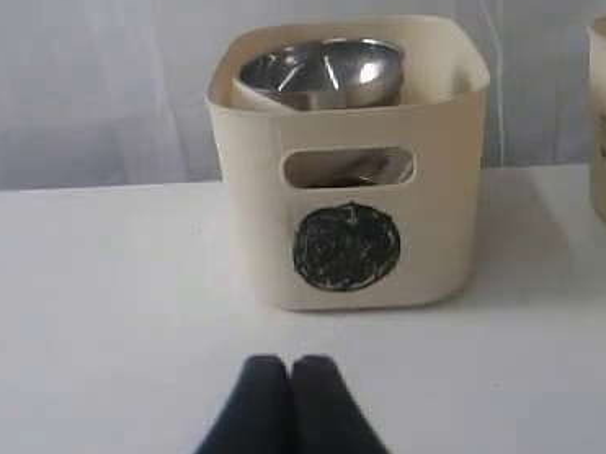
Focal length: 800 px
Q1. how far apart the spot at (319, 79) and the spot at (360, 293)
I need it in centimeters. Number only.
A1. 16.6

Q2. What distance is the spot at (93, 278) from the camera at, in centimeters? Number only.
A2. 60.4

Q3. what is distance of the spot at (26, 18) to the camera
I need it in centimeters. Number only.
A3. 76.2

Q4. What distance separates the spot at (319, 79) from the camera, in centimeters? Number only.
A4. 58.1

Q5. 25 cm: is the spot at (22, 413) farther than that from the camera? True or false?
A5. True

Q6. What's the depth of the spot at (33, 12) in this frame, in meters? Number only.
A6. 0.758

